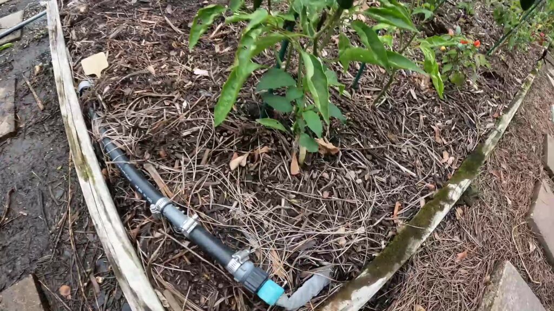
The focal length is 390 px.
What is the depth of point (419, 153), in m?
0.871
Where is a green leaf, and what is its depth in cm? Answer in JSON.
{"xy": [317, 83], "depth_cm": 56.0}
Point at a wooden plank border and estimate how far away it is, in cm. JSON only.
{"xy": [422, 219], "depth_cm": 78.4}
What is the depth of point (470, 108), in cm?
100.6
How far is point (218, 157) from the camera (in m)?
0.741
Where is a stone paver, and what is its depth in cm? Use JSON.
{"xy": [508, 292], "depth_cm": 84.8}
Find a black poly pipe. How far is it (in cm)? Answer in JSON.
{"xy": [170, 208], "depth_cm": 66.3}
